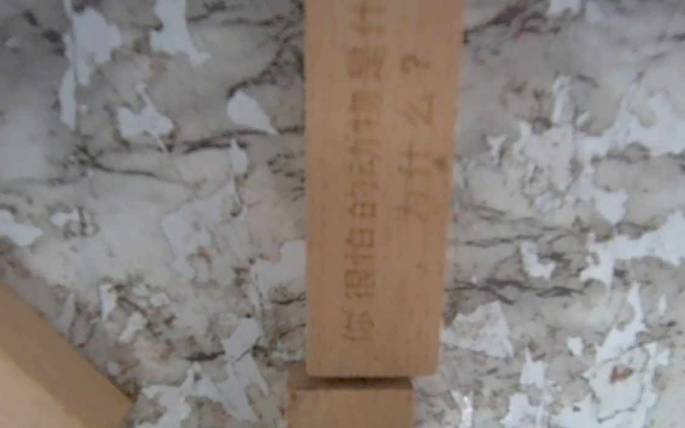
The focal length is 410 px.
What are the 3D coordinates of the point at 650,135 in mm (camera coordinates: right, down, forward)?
(63, -14, 88)

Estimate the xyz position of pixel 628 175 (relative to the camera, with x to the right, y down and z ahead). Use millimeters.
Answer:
(59, -7, 89)

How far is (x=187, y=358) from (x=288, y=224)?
1.40 inches

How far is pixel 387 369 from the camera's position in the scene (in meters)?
0.07

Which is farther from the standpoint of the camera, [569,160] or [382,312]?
[569,160]

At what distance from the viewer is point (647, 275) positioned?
0.299 ft

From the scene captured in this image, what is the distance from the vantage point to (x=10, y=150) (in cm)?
8.0

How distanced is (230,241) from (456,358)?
0.06 meters

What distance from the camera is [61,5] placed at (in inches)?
3.10

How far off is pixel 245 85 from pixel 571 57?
6.3 cm

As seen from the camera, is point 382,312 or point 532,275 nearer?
point 382,312

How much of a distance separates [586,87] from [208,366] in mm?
94

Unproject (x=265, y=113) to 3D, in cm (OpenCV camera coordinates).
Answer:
(-1.5, -1.7, 8.3)

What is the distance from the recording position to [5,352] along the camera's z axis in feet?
0.24

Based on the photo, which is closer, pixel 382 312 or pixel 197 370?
pixel 382 312

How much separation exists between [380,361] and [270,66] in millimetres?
55

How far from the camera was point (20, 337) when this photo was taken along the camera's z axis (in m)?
0.08

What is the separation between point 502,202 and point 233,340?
6.3 cm

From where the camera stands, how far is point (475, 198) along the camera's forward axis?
87 millimetres

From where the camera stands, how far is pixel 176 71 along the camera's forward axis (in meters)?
0.08

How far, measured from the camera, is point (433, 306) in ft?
0.22
